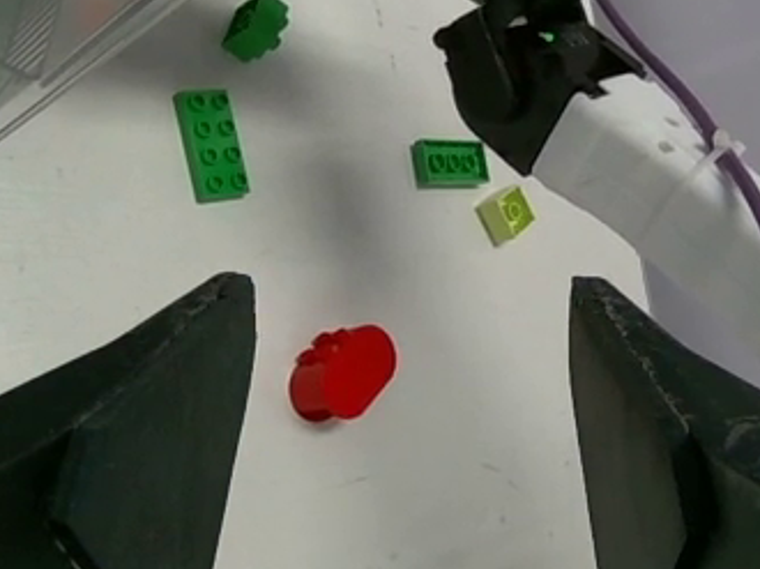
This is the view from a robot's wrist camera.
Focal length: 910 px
**To slide the green brick located at (206, 114) away from the small red lego located at (337, 378), which way do I push it, right or left, from the camera's view?**
Left

**Would a rightward swipe starting at the small red lego located at (337, 378), as seen by the camera, head toward the green brick located at (206, 114)?**
No

